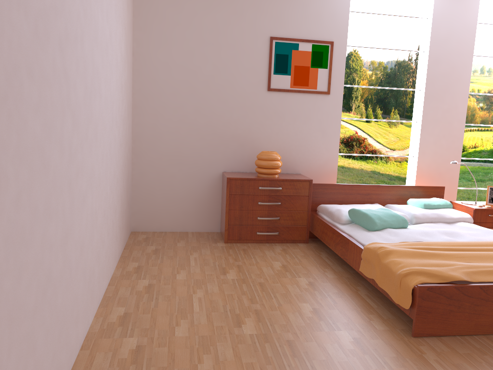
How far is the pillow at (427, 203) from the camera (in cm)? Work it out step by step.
Edge pixels: (407, 203), (451, 203)
Real size: about 43.3 cm
Apparent size = 451 - 407 = 44 px
Focal length: about 430 px
Distance = focal length * real size / apparent size = 430 * 43.3 / 44 = 423.2 cm
